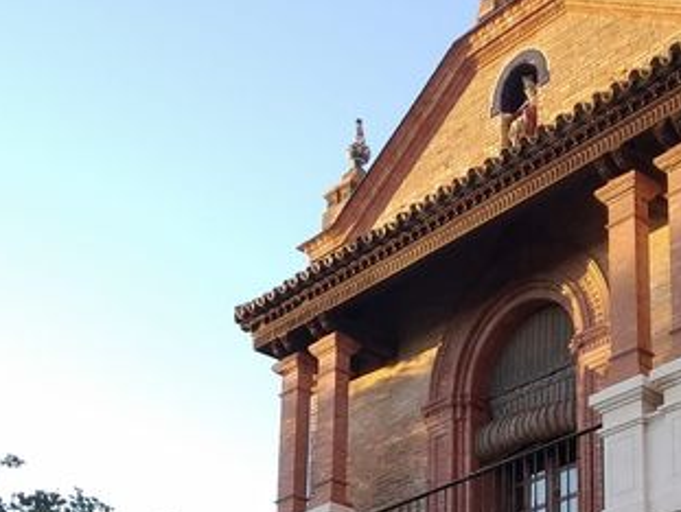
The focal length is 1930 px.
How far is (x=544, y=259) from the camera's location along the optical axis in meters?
16.0

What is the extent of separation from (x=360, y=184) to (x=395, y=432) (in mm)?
3026

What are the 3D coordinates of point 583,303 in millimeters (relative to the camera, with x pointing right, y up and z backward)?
(1952, -379, -15402)

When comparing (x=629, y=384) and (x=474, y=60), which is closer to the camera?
(x=629, y=384)

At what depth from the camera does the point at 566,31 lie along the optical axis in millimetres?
17027

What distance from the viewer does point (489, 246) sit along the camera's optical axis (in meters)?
16.2

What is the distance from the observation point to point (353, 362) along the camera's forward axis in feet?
57.1

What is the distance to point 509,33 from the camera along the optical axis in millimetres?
17702

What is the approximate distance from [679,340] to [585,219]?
8.46 feet

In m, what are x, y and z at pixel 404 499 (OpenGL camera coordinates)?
(0.52, -2.01, -15.88)

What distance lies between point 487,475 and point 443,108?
414 centimetres

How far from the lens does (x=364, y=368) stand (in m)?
17.5

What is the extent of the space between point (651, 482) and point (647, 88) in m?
2.87

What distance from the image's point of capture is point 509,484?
51.7 feet

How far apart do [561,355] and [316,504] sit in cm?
242

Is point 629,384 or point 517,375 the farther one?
point 517,375

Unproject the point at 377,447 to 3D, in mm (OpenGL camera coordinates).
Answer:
(334, -1716, -17283)

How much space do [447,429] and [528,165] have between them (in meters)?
2.71

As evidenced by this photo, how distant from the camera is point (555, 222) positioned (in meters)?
15.8

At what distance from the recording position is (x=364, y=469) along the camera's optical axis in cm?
1731

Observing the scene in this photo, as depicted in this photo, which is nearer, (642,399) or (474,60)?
(642,399)
